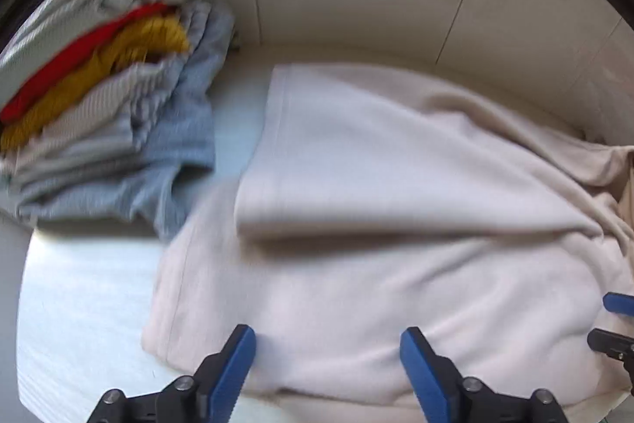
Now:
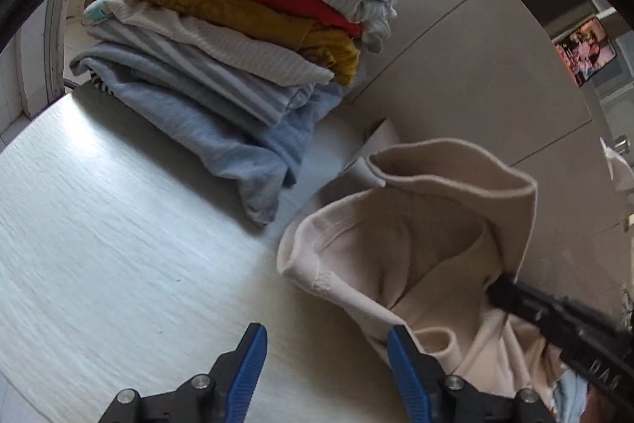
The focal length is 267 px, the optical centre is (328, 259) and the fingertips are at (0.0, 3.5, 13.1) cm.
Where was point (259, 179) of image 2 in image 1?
[151, 200]
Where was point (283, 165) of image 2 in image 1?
[169, 172]
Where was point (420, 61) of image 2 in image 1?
out of view
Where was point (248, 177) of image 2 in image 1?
[142, 206]
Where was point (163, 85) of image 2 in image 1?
[62, 187]
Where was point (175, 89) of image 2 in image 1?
[70, 182]
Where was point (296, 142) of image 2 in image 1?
[182, 134]
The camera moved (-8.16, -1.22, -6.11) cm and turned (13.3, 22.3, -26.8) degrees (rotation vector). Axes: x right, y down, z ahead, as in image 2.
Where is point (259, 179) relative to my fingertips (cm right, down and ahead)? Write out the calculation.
Same point in image 1: (151, 200)
Lens distortion: too large to triangulate
Depth ≈ 15.4 cm
Right of the camera ≈ -4.2 cm
Down from the camera ≈ -4.9 cm
Offset = (right, down, depth) - fingertips = (-4.2, -4.9, 15.4) - (0.0, 3.5, 13.1) = (-4.2, -8.4, 2.3) cm
Between the fingers? no
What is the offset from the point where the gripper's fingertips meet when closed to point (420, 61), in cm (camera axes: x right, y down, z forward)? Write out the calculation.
Same point in image 1: out of view, so can't triangulate
Depth ≈ 20.7 cm
Right of the camera ≈ 9.6 cm
Down from the camera ≈ -20.4 cm
Offset = (right, down, depth) - fingertips = (9.6, -20.4, 20.7) - (0.0, 3.5, 13.1) = (9.6, -23.9, 7.6) cm
Between the fingers? no
